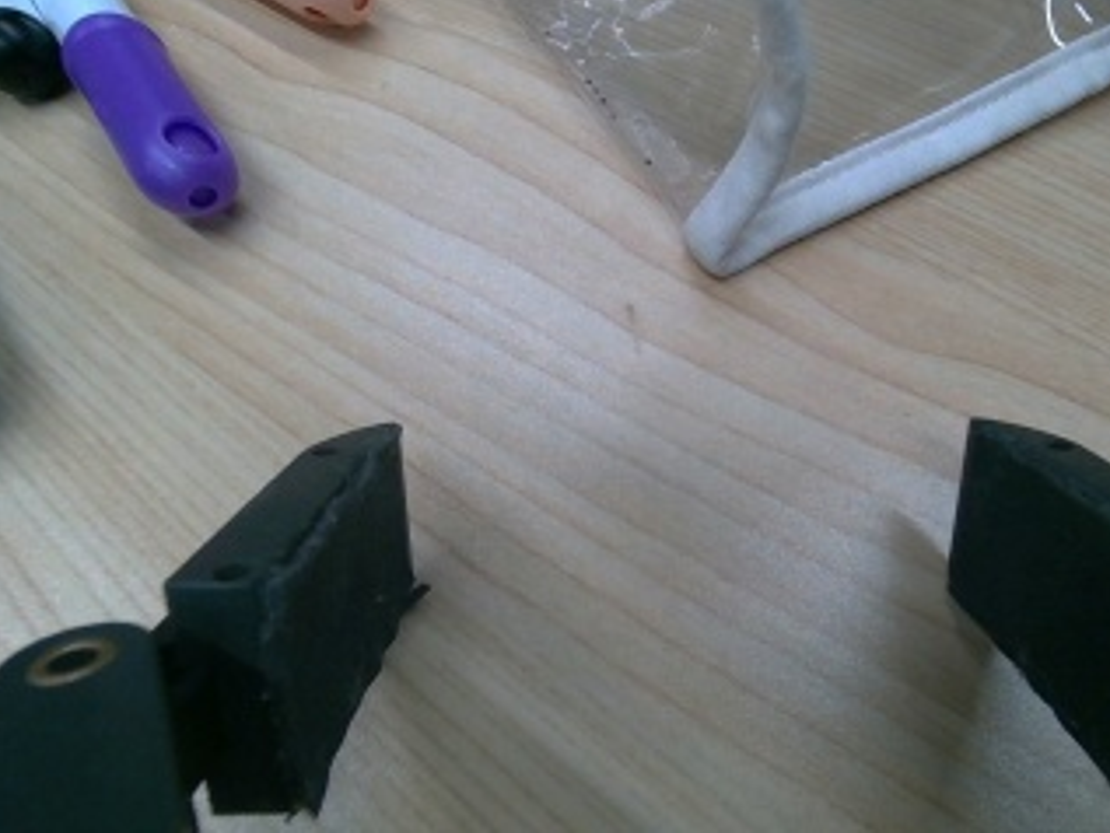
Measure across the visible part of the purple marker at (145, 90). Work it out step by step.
True span: about 1.5 cm
Endpoints: (100, 120), (173, 73)
Span in the image = sqrt((173 - 100)^2 + (120 - 73)^2) = 87 px
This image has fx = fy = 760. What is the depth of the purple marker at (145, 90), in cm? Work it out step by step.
Distance = focal length * true span / span in the image = 760 * 1.5 / 87 = 13.1 cm
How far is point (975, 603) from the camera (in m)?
0.09
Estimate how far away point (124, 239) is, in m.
0.13
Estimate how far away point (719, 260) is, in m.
0.13
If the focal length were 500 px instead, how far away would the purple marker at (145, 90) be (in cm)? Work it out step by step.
Distance = focal length * true span / span in the image = 500 * 1.5 / 87 = 8.6 cm
